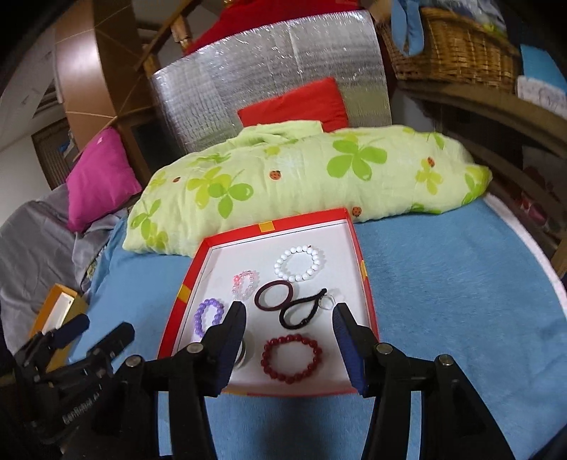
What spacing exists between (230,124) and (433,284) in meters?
0.949

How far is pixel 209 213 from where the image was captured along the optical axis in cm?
37.5

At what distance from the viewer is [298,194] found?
0.339 meters

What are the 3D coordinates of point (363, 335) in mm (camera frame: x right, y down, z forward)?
(34, 38, 87)

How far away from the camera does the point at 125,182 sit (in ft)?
1.995

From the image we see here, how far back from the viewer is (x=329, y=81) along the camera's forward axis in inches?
25.26

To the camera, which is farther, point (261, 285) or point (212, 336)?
point (261, 285)

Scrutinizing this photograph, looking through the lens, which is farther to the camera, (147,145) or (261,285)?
(147,145)

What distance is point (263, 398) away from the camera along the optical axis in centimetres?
19.1

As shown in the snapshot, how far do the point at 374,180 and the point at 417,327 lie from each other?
0.728 feet

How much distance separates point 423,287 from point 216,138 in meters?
0.985

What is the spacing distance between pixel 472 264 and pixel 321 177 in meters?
0.270

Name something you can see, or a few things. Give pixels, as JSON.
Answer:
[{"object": "dark red bracelet", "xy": [291, 359]}]

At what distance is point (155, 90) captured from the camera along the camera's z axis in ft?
2.177

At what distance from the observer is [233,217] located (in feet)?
1.223

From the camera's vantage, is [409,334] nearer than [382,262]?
Yes

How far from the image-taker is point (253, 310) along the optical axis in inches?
10.86

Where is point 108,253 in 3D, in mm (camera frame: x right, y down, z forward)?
(-558, 11, 513)
